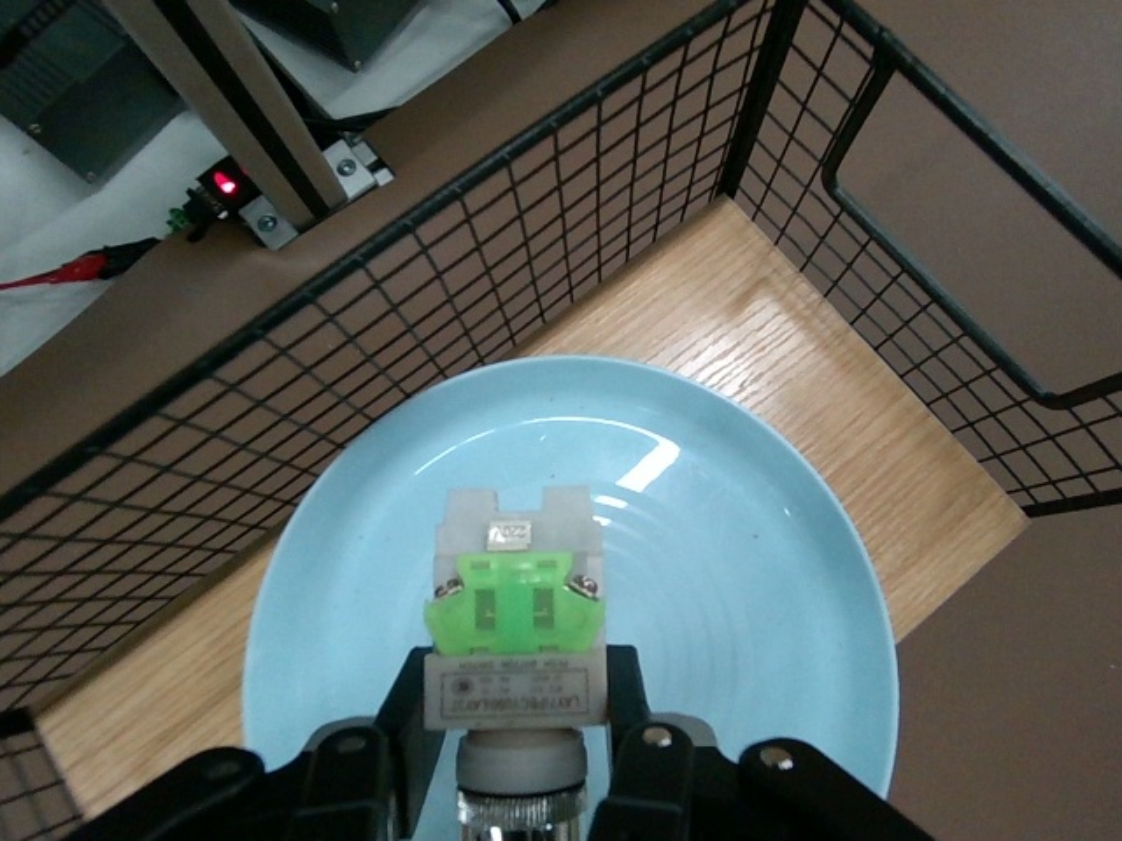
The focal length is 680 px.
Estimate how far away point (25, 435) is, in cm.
39.4
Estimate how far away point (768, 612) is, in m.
0.211
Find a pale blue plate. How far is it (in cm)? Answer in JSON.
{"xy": [745, 594], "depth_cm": 21.2}
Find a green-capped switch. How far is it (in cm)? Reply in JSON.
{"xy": [516, 603], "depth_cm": 14.2}
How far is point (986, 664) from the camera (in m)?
0.368
